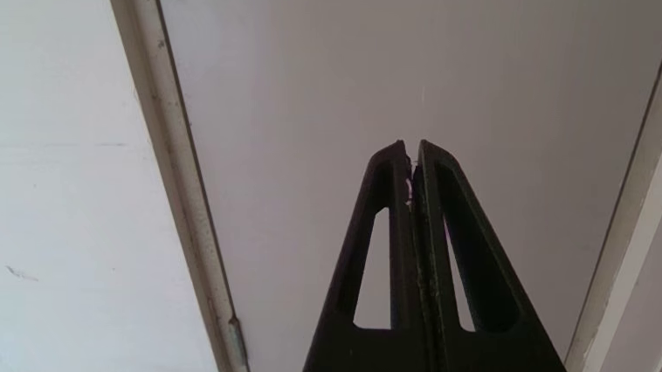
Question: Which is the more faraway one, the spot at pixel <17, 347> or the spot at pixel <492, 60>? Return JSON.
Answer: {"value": "spot at pixel <17, 347>"}

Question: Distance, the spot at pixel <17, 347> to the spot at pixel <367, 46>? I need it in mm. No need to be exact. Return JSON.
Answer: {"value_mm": 729}

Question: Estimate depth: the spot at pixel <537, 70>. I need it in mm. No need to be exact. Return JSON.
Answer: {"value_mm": 587}

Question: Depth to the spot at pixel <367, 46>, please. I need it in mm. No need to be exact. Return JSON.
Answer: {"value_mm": 584}

